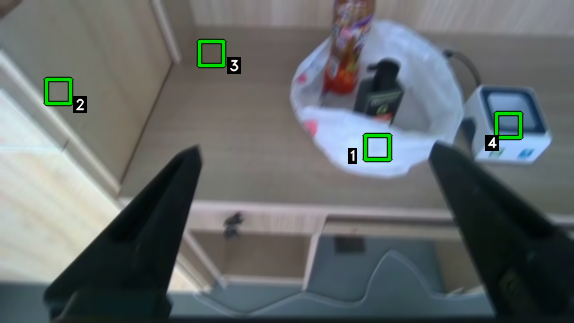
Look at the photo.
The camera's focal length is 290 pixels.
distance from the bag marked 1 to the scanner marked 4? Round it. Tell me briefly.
9 in or so.
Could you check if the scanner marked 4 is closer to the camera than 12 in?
nope
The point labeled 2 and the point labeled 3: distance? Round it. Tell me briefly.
Estimated: 14 in.
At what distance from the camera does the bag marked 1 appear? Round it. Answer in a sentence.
It's 16 in away.
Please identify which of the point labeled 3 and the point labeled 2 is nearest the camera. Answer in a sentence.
The point labeled 2 is the nearer one.
